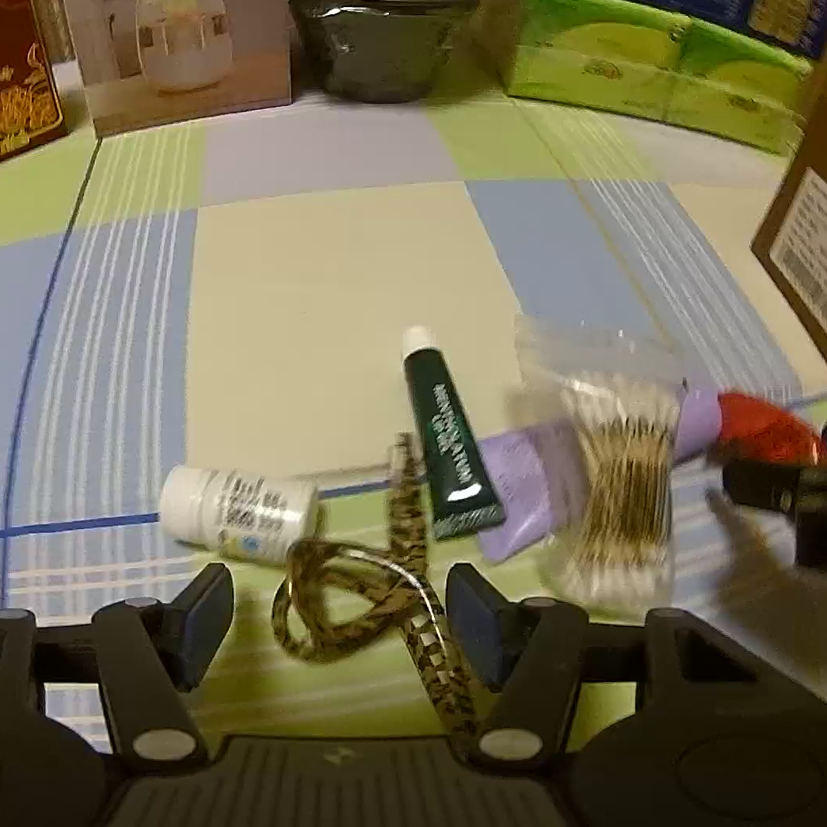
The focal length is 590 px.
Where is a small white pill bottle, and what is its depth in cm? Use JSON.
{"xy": [236, 504], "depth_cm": 16.9}
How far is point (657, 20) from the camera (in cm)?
28.1
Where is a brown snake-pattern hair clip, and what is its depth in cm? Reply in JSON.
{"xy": [351, 603], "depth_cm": 17.5}
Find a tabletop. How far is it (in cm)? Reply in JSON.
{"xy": [335, 262], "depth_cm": 25.4}
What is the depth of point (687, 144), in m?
0.339
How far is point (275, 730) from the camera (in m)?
0.153
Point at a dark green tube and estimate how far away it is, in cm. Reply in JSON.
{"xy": [450, 444], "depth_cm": 19.1}
